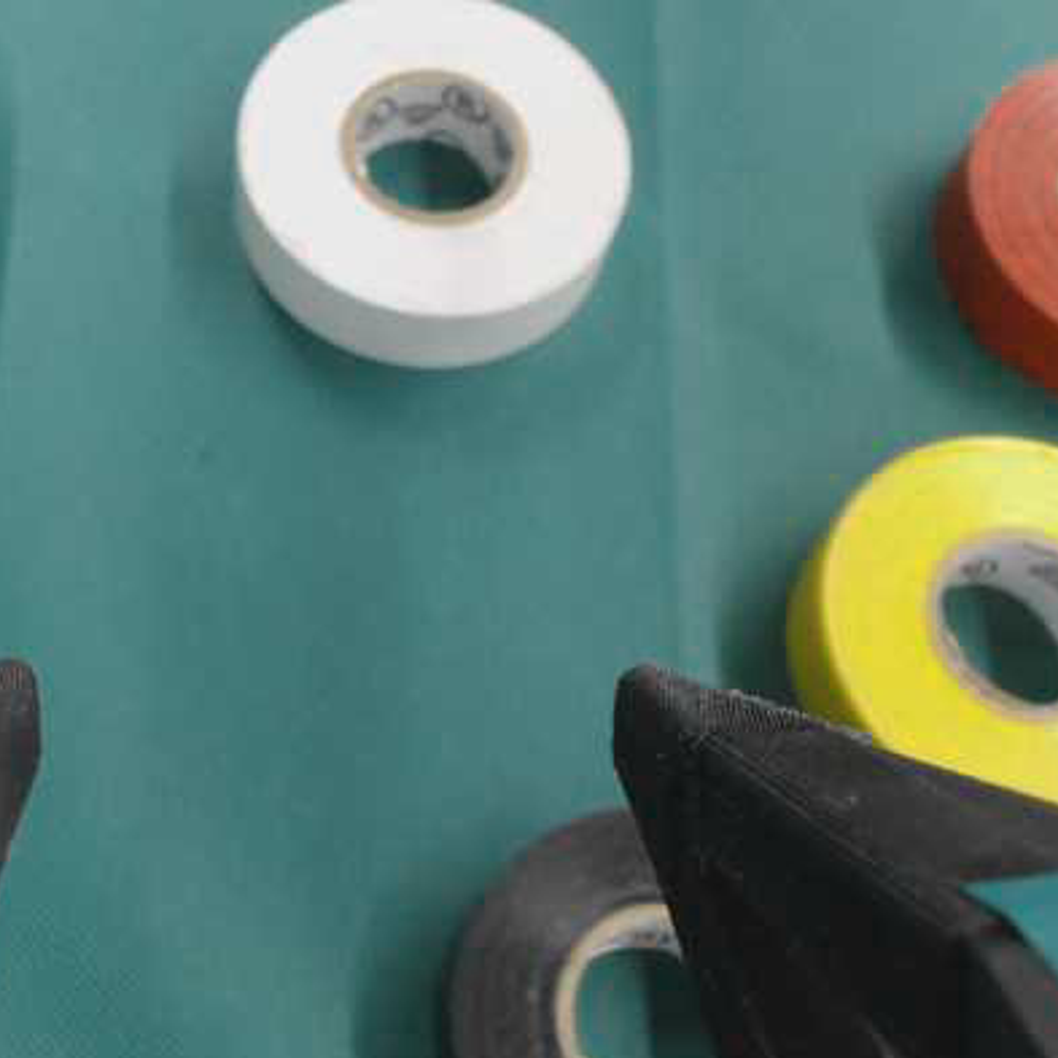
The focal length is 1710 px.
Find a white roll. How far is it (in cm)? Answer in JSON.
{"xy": [415, 289], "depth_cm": 31.4}
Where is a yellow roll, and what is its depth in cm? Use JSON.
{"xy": [1021, 518], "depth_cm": 30.4}
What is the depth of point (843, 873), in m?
0.107
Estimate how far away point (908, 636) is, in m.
0.294
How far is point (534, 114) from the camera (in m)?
0.330
